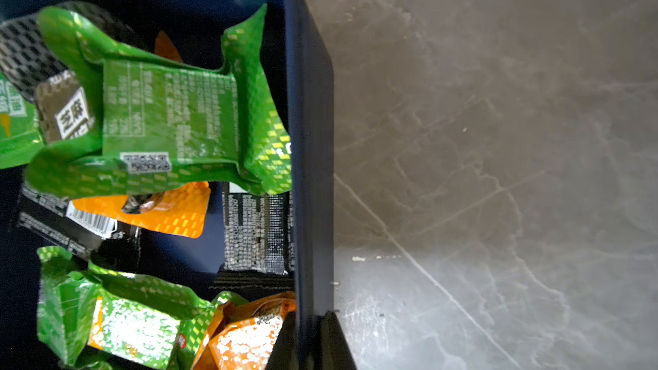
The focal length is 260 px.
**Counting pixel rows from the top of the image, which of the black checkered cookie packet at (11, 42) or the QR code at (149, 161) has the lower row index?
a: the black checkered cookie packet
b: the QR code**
a

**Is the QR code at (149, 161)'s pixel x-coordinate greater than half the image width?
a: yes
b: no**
b

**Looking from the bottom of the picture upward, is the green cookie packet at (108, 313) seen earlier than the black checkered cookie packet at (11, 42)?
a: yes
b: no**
a

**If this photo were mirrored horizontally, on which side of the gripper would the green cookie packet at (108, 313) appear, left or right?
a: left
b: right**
b

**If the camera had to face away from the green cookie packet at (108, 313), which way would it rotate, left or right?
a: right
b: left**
a

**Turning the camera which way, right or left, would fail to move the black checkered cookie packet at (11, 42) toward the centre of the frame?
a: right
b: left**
a

